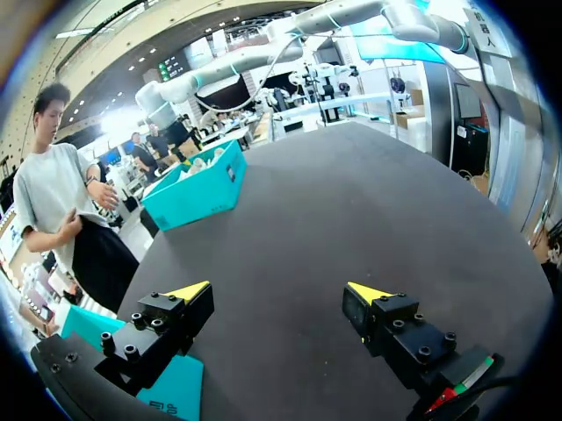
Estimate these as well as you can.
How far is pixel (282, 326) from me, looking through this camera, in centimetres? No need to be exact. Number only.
22
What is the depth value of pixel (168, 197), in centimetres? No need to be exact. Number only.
49
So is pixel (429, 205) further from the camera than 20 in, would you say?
Nope
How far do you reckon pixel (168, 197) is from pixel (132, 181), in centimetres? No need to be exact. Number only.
559
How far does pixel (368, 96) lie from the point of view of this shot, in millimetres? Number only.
1962
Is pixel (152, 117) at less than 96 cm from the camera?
Yep
